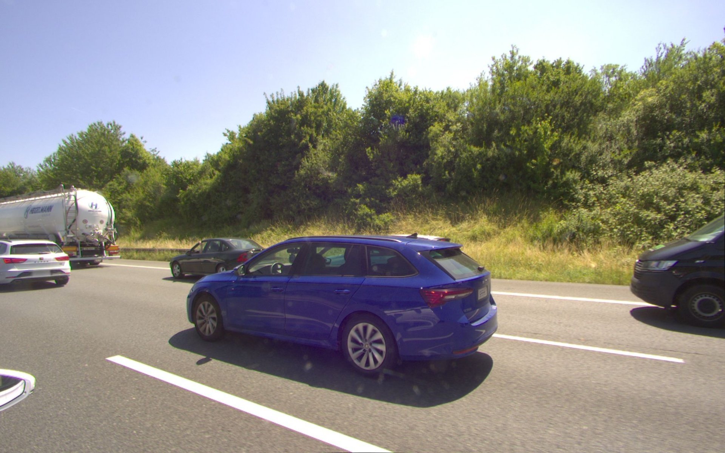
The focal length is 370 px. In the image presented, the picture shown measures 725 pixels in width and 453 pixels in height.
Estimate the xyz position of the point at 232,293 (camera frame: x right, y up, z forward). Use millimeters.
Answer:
(-1749, -772, 4961)

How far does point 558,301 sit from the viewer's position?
8.14m

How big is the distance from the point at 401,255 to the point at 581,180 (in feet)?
59.3

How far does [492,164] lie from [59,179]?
177ft

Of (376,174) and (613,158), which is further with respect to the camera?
(376,174)

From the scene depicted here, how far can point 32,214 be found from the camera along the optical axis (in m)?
19.6

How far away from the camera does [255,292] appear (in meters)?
4.72

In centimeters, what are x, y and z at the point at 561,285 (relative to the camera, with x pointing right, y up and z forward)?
(561, -142, 1047)

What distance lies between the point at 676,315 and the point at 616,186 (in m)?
11.8

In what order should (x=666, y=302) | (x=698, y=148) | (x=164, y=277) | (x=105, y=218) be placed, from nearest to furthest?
1. (x=666, y=302)
2. (x=164, y=277)
3. (x=698, y=148)
4. (x=105, y=218)

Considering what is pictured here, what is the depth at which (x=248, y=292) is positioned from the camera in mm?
4765

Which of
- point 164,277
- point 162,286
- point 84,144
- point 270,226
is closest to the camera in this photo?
point 162,286

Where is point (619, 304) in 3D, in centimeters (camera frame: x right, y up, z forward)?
(531, -142, 769)

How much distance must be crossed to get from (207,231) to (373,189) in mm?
14785

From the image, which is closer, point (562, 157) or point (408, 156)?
point (562, 157)

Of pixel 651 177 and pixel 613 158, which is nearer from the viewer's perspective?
pixel 651 177

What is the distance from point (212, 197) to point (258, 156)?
5.29 m

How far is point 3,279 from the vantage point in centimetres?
1034

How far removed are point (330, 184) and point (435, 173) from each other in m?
7.98

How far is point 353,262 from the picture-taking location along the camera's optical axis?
4132mm

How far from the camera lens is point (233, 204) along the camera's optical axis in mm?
30676

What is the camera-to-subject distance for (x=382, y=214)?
23.0 meters

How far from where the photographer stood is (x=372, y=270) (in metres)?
3.97
